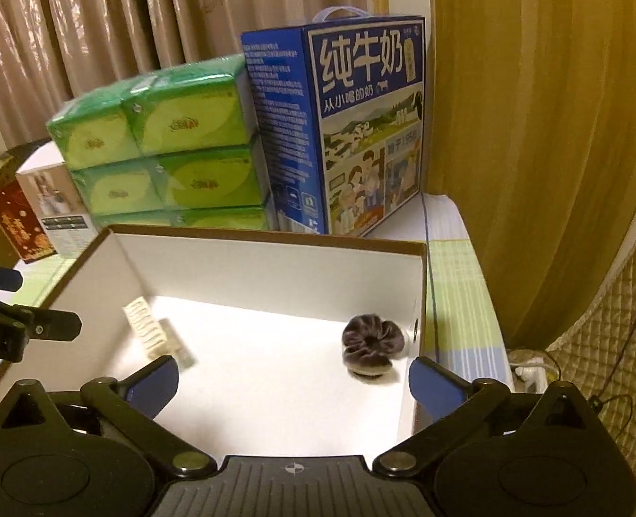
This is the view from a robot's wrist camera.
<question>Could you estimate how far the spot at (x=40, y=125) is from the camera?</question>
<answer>47.0 in.</answer>
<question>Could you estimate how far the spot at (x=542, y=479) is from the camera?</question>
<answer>1.7 in.</answer>
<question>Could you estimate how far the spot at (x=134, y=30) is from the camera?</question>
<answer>36.8 in.</answer>
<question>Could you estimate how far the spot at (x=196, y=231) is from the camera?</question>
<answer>12.9 in.</answer>
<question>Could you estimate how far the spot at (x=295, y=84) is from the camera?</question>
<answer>11.8 in.</answer>
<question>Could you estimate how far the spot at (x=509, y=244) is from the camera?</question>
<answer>24.0 in.</answer>
